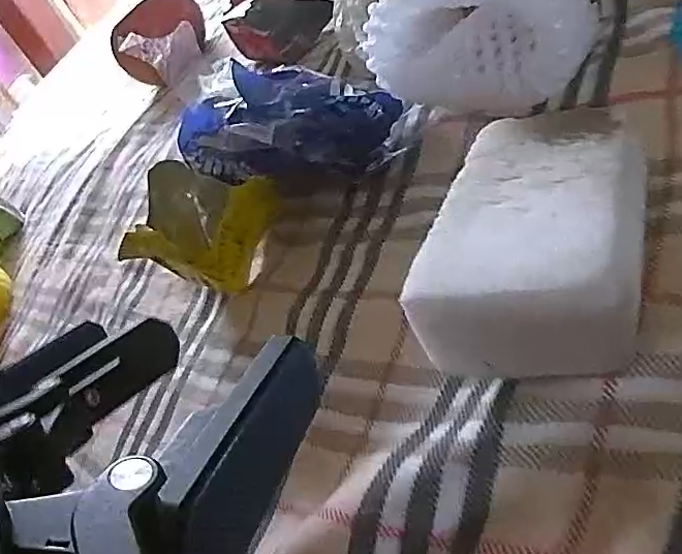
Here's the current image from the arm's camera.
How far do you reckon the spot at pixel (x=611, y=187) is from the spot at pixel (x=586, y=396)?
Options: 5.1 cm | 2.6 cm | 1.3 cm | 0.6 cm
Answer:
5.1 cm
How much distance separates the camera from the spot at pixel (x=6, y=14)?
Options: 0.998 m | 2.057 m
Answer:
2.057 m
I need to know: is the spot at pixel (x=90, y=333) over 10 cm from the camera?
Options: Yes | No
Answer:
Yes
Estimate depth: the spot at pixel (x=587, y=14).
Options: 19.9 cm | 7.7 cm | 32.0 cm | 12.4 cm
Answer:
19.9 cm
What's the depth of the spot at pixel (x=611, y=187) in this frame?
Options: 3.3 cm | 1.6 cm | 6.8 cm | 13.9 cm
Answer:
13.9 cm
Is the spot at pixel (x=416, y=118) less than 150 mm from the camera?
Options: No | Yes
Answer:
No
